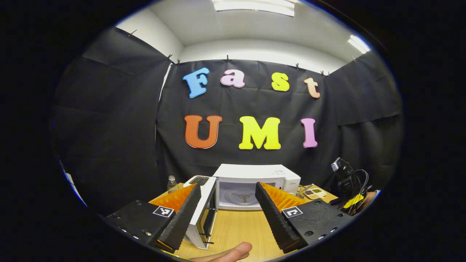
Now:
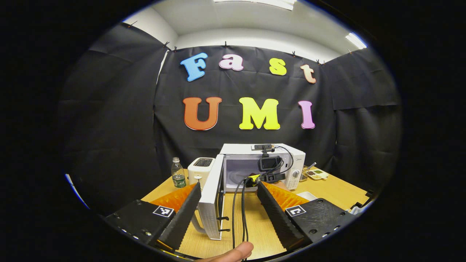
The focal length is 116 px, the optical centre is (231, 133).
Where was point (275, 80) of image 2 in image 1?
[277, 97]
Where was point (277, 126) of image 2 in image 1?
[278, 146]
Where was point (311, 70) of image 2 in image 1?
[315, 84]
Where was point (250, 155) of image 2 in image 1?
[243, 179]
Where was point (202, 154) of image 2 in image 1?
[201, 172]
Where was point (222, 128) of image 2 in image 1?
[221, 148]
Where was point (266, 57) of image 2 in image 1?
[268, 72]
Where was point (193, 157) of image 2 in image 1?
[192, 174]
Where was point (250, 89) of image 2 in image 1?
[251, 107]
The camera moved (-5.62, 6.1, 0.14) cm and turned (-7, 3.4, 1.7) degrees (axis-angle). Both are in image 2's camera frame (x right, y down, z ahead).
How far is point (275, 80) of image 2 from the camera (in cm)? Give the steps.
Match in image 1: (277, 97)
Lens distortion: too large to triangulate
Estimated depth ≈ 91.5 cm
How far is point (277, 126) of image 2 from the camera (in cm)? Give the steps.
Match in image 1: (278, 146)
Lens distortion: small
Without the rotation = (278, 146) rotated by (7, -3.4, -1.7) degrees = (270, 130)
Disparity in x = 270 - 277 = -7 px, too small to triangulate
Estimated depth ≈ 93.1 cm
